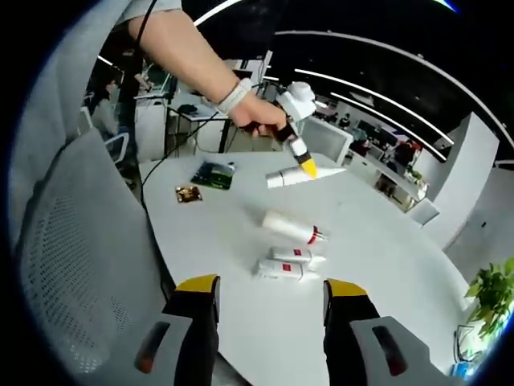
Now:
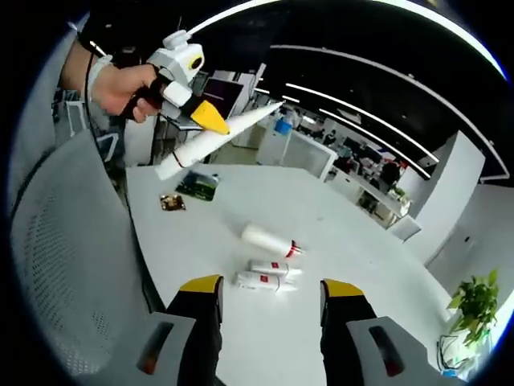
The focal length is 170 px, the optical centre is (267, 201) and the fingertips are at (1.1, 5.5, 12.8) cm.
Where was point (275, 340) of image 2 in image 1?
[297, 331]
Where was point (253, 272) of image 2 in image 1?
[275, 260]
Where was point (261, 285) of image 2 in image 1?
[283, 273]
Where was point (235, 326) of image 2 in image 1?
[255, 316]
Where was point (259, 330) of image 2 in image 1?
[282, 320]
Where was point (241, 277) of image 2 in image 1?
[262, 266]
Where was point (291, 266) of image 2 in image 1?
[313, 253]
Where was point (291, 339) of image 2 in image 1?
[314, 329]
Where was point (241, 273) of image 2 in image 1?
[262, 261]
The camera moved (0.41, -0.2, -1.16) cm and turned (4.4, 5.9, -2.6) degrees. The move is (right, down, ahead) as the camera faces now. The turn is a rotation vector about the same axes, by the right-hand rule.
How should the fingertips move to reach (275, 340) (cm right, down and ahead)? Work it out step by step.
Same point in image 1: (297, 331)
Lens distortion: too large to triangulate
Depth by eye ≈ 20.9 cm
Right of the camera ≈ 1.2 cm
Down from the camera ≈ 22.7 cm
From the fingertips = (right, down, depth) - fingertips = (1.2, 22.7, 20.9) - (1.1, 5.5, 12.8) = (0.1, 17.2, 8.1) cm
Between the fingers? no
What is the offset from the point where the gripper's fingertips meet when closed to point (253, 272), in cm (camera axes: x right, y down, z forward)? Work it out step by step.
Same point in image 1: (275, 260)
Lens distortion: small
With the camera's turn undone = (275, 260) rotated by (-4.4, -5.9, 2.6) degrees = (254, 275)
Parallax in y = 275 - 272 = 3 px, too small to triangulate
Depth by eye ≈ 29.8 cm
Right of the camera ≈ -2.7 cm
Down from the camera ≈ 13.2 cm
From the fingertips = (right, down, depth) - fingertips = (-2.7, 13.2, 29.8) - (1.1, 5.5, 12.8) = (-3.8, 7.7, 17.0) cm
Between the fingers? no
